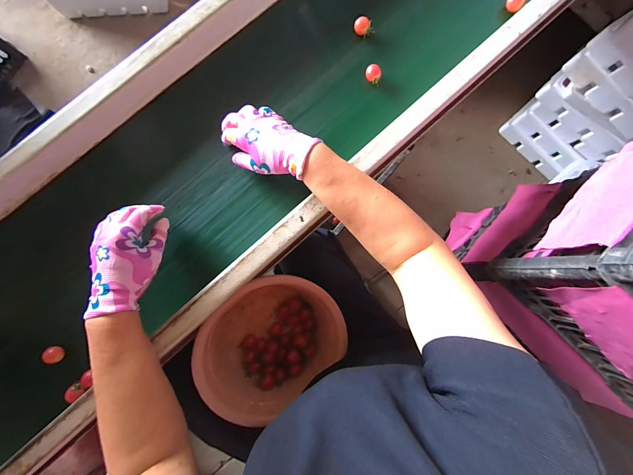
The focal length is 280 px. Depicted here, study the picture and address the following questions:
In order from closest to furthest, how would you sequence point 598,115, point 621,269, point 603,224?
point 621,269, point 603,224, point 598,115

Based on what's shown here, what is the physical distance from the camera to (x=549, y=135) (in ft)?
2.963

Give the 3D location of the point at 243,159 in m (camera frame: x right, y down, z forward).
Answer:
(-0.111, -0.119, 0.424)

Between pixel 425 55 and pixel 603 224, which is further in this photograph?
pixel 425 55

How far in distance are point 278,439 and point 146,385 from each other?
174mm

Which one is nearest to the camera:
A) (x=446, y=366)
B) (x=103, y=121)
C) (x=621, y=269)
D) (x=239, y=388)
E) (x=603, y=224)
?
(x=446, y=366)

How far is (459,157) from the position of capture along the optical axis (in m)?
1.029

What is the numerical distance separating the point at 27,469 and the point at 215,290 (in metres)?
0.341

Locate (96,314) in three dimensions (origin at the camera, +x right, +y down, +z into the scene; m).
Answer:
(-0.265, 0.092, 0.335)

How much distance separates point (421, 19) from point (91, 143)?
590mm

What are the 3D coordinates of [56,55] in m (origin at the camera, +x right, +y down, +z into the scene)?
(-1.034, -0.723, 1.104)

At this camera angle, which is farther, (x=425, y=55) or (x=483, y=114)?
(x=483, y=114)

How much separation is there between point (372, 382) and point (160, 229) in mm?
335

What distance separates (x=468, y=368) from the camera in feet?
0.719

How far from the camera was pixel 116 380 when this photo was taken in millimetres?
325

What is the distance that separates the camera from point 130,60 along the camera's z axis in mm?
416

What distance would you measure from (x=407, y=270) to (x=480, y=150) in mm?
910

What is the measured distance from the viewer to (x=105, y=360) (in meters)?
0.325

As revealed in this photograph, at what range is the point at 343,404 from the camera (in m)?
0.274

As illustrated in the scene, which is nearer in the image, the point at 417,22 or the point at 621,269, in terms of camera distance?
the point at 621,269

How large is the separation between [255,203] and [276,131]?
129 mm

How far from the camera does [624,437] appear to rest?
0.830m

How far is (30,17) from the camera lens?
44.99 inches
